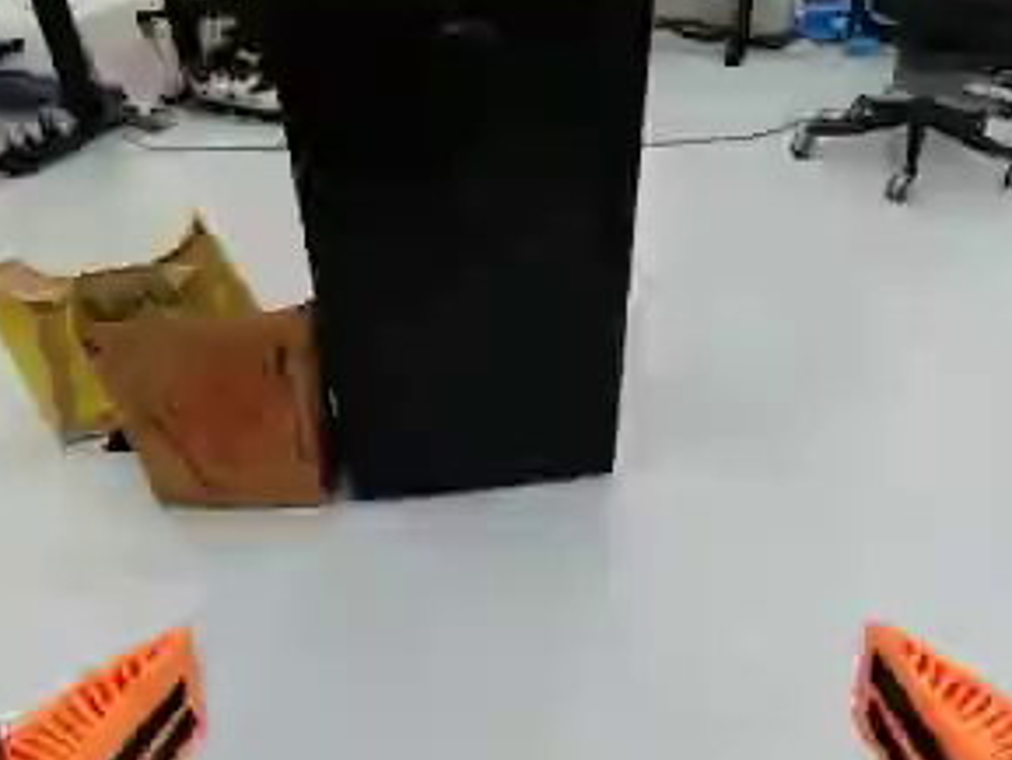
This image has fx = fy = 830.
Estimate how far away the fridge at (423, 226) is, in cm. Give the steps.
Physical span ≈ 43.8 cm
Opposite edges: (304, 232), (636, 216)
Span in the image = √((636 - 304)² + (232 - 216)²) = 332 px
Distance = focal length × physical span / span in the image = 830 × 43.8 / 332 = 109.5 cm
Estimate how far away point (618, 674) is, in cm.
110.8
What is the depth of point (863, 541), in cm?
129.3
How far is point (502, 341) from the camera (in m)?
1.22
